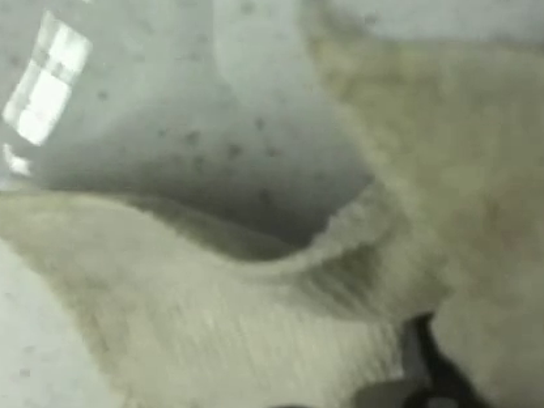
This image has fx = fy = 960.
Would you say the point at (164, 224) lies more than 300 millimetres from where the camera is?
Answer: no
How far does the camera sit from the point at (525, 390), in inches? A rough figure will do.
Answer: Roughly 5 inches from the viewpoint.
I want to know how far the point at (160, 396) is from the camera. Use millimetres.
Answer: Around 189 millimetres.
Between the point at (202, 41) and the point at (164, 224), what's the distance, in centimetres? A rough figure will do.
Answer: It's about 3 centimetres.
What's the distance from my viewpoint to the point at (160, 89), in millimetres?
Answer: It's roughly 170 millimetres from the lens.
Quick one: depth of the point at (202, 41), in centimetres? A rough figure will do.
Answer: Roughly 17 centimetres from the viewpoint.
